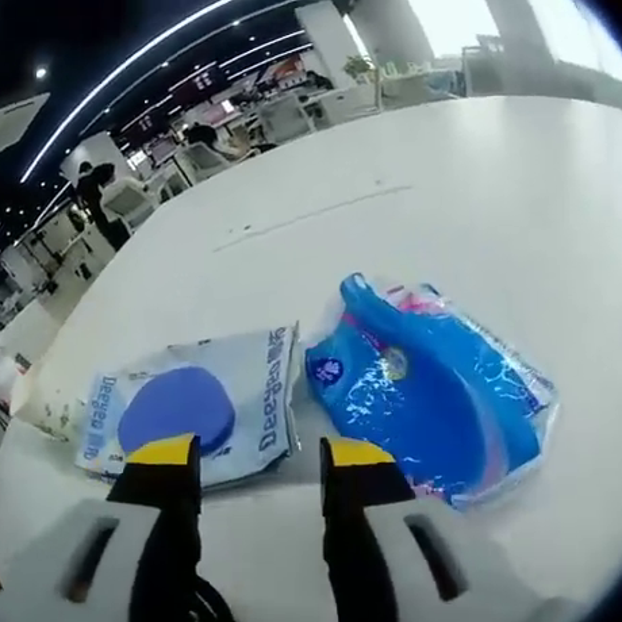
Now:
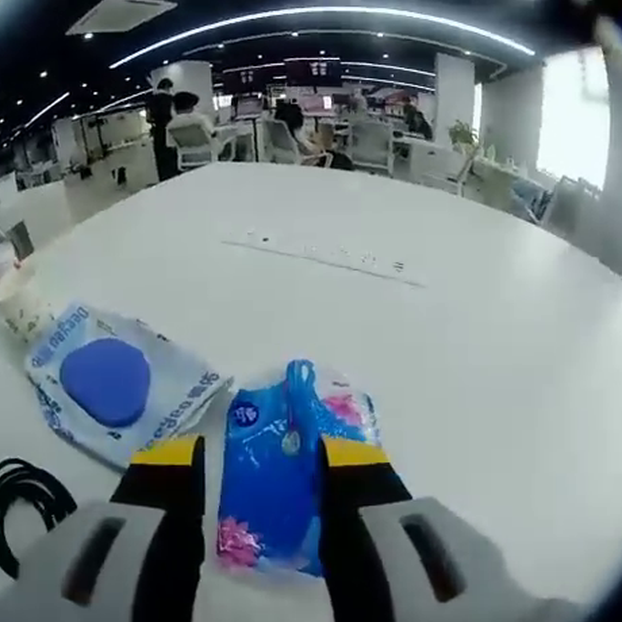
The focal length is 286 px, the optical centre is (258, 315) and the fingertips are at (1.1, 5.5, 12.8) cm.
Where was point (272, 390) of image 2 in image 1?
[337, 331]
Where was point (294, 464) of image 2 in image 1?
[415, 383]
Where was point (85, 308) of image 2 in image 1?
[111, 376]
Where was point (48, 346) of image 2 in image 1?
[93, 432]
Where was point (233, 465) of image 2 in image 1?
[349, 431]
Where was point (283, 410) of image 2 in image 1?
[363, 340]
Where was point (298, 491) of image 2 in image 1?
[443, 405]
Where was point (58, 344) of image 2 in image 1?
[103, 422]
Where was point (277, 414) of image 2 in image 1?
[361, 348]
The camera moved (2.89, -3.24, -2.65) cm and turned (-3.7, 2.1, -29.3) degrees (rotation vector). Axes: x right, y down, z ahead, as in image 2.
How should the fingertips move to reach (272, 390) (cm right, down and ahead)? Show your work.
Match in image 1: (337, 331)
Lens distortion: small
With the camera's turn undone = (337, 331) rotated by (3.7, -2.1, 29.3) degrees = (313, 347)
Disparity in y = 347 − 390 = -43 px
Pixels from centre = 347 − 315 = 32 px
Depth = (focal length × move down − pixels from centre × move ahead) ÷ disparity = (286 × (-3.24) − 32 × (-2.65)) ÷ (-43) = (-926.64 − (-84.8)) ÷ (-43) = -841.84 ÷ (-43) = 19.6 cm
Right of the camera ≈ 1.0 cm
Down from the camera ≈ 5.3 cm
Offset = (right, down, depth) − fingertips = (1.0, 5.3, 19.6) − (1.1, 5.5, 12.8) = (-0.1, -0.2, 6.8) cm
If I closed now, would that point be between the fingertips? no
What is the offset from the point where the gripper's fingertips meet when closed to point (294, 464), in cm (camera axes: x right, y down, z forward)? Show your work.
Match in image 1: (415, 383)
Lens distortion: too large to triangulate
Estimated depth ≈ 14.5 cm
Right of the camera ≈ 2.0 cm
Down from the camera ≈ 8.4 cm
Offset = (right, down, depth) − fingertips = (2.0, 8.4, 14.5) − (1.1, 5.5, 12.8) = (0.9, 2.9, 1.7) cm
If I closed now, would that point be between the fingertips? no
